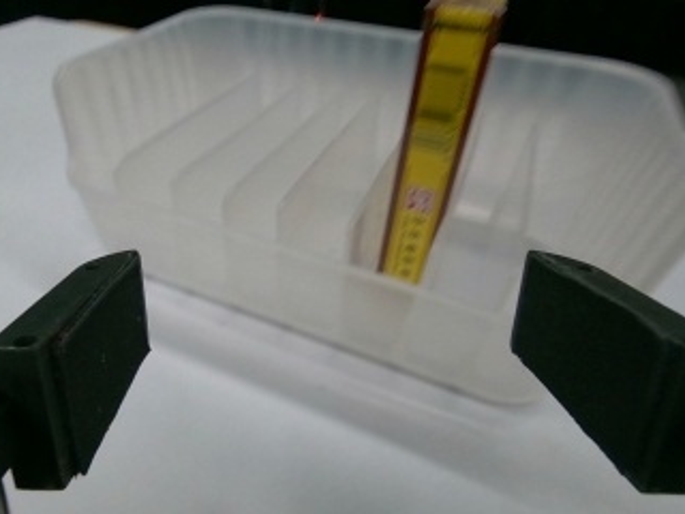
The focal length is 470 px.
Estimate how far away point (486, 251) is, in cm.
24.9
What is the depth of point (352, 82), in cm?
25.9
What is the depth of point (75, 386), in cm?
6.9
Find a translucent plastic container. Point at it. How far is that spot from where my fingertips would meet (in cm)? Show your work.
Where the fingertips would meet: pixel (324, 283), depth ≈ 11.2 cm
Translucent plastic container: pixel (234, 112), depth ≈ 26.3 cm
Forward = object depth - fingertip depth = 26.3 - 11.2 = 15.1 cm
Right of the fingertips ≈ -3.9 cm
Down from the fingertips ≈ -8.8 cm
Straight-line distance = √(forward² + right² + down²) = √(15.1² + (-3.9)² + (-8.8)²) = 17.9 cm
